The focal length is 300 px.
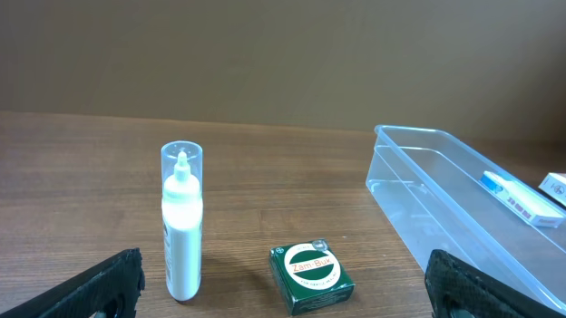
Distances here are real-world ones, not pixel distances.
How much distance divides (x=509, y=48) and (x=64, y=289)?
84.5 centimetres

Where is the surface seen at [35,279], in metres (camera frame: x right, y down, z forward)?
(-0.218, 0.107, 0.260)

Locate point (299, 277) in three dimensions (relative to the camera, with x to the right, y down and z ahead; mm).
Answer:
(16, 110, 272)

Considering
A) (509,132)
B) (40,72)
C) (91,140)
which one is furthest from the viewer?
(509,132)

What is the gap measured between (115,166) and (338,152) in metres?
0.378

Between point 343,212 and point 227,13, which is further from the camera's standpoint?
point 227,13

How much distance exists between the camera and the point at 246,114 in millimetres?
615

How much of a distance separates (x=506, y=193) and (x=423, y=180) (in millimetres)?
124

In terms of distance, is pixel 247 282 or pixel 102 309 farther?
pixel 247 282

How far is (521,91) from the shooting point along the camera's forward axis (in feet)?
2.318

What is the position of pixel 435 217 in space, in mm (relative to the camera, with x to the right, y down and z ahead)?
(167, 65, 318)

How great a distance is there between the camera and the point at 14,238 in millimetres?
294

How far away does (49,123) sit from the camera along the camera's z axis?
0.508 meters

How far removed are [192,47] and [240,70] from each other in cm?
9.4

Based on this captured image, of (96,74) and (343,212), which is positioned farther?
(96,74)

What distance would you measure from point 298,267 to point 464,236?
0.538ft

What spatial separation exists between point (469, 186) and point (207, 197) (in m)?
0.369

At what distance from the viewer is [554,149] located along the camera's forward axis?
77.0 centimetres

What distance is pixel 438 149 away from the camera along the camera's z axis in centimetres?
46.7

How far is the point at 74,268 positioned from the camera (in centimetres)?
27.4

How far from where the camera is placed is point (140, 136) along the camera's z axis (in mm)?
511

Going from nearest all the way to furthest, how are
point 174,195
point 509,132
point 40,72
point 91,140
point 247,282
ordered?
1. point 174,195
2. point 247,282
3. point 91,140
4. point 40,72
5. point 509,132

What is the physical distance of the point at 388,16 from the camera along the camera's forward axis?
22.25 inches
